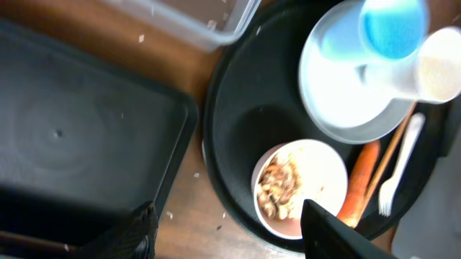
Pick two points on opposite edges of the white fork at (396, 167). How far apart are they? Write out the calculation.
True size: about 16.2 cm
Edge pixels: (380, 213), (417, 113)
Size in the image = sqrt((417 - 380)^2 + (213 - 113)^2) = 107 px
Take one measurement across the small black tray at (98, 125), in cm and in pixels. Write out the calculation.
True size: about 20.5 cm
Edge pixels: (33, 236), (102, 63)
Size in the image = sqrt((102 - 33)^2 + (236 - 63)^2) = 186 px
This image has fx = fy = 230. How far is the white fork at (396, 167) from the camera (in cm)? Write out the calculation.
Depth = focal length * true size / size in the image = 230 * 16.2 / 107 = 34.8 cm
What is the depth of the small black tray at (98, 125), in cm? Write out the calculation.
Depth = focal length * true size / size in the image = 230 * 20.5 / 186 = 25.3 cm
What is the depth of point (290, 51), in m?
0.302
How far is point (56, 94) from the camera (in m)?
0.248
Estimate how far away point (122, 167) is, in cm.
27.1
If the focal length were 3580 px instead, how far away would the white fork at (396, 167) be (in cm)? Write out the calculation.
Depth = focal length * true size / size in the image = 3580 * 16.2 / 107 = 542.0 cm
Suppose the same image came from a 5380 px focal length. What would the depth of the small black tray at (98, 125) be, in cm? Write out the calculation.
Depth = focal length * true size / size in the image = 5380 * 20.5 / 186 = 593.0 cm
